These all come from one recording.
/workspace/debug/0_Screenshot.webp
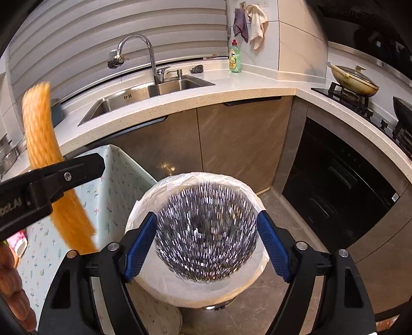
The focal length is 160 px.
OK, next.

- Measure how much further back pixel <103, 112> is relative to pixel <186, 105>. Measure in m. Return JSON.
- {"result_m": 0.234}
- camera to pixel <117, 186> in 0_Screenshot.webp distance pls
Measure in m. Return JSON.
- {"result_m": 0.360}
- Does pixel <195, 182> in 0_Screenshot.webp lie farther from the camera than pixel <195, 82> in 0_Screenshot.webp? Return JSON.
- {"result": false}
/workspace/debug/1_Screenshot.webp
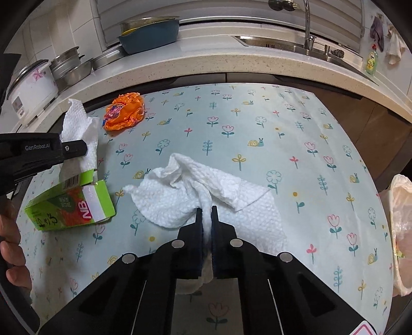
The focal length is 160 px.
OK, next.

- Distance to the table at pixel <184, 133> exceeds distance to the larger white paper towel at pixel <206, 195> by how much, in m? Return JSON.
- {"result_m": 0.080}
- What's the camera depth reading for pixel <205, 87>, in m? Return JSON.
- {"result_m": 0.289}
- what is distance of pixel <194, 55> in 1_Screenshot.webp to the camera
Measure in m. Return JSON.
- {"result_m": 0.252}
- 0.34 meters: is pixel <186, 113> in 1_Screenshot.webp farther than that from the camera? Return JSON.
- {"result": false}
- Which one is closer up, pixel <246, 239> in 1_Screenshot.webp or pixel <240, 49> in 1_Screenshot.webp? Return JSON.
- {"result": "pixel <246, 239> in 1_Screenshot.webp"}
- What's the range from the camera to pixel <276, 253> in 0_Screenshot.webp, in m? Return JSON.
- {"result_m": 0.075}
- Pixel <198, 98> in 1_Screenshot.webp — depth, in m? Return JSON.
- {"result_m": 0.262}
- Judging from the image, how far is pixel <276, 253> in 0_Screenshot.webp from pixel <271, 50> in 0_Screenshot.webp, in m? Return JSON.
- {"result_m": 0.929}
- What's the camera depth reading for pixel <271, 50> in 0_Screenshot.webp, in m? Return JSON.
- {"result_m": 0.610}
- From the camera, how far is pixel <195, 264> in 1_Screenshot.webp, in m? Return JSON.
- {"result_m": 0.068}
